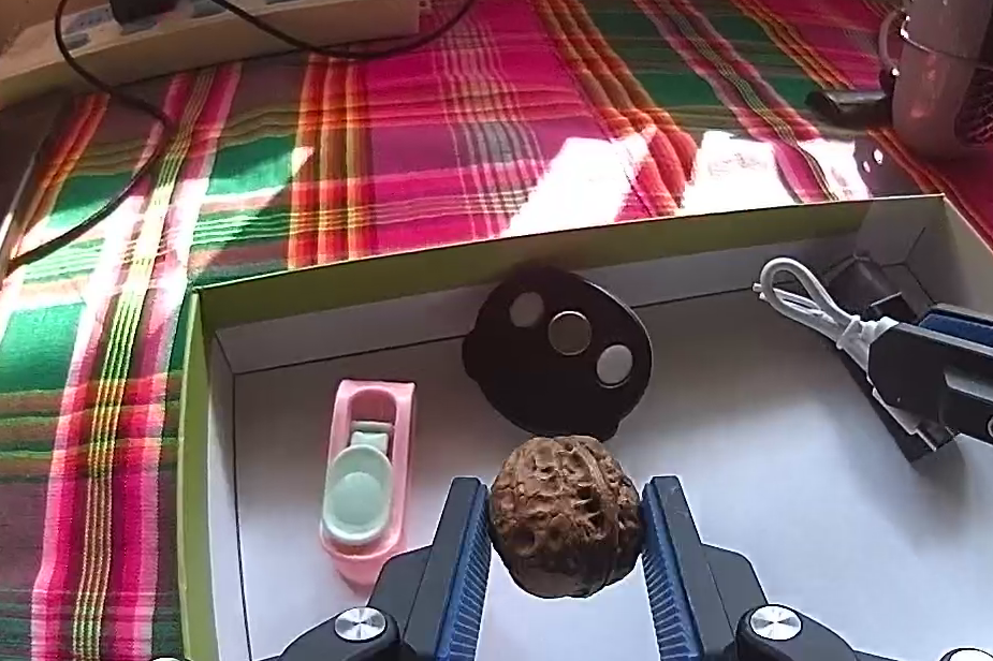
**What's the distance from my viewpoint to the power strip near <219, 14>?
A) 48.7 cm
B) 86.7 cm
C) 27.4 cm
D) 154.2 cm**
C)

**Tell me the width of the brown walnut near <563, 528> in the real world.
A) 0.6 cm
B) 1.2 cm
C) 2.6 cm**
C)

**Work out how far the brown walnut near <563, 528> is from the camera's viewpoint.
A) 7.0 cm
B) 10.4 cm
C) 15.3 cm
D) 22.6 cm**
B)

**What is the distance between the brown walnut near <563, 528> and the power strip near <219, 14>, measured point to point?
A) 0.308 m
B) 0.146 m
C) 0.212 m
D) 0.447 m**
A)

